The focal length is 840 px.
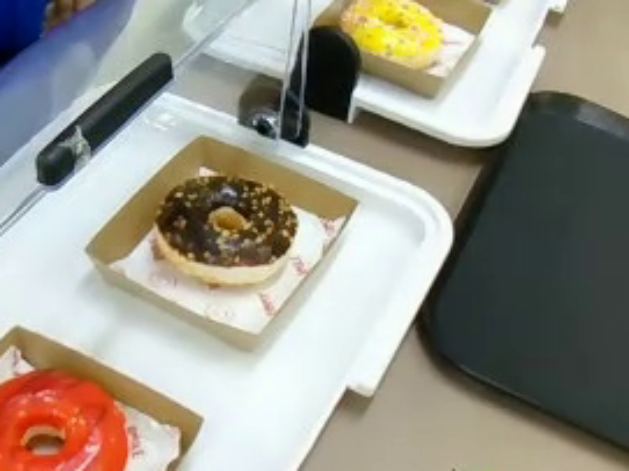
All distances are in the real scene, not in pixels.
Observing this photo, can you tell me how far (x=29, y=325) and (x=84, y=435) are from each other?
113 mm

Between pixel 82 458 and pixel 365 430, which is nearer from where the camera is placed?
pixel 82 458

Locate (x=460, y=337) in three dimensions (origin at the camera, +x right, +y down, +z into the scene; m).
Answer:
(0.099, 0.067, 0.555)

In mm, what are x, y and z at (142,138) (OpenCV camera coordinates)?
(-132, -76, 642)

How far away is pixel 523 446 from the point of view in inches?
19.75

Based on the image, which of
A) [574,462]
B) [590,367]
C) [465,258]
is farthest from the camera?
[465,258]

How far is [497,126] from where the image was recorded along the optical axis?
68.5cm

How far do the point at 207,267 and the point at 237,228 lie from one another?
45 mm

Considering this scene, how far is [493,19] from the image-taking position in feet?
2.765

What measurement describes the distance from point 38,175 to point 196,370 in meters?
0.209

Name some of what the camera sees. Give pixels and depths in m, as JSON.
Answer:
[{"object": "yellow donut", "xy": [391, 31], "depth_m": 0.741}, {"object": "black tray", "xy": [609, 277], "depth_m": 0.614}]

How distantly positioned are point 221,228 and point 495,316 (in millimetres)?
197

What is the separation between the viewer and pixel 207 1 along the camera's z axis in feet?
1.526

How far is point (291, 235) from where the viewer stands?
557mm

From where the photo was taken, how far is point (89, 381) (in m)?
0.452

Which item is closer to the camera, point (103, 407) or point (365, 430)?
point (103, 407)

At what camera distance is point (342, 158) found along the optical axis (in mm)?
628

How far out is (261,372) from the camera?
0.507 metres
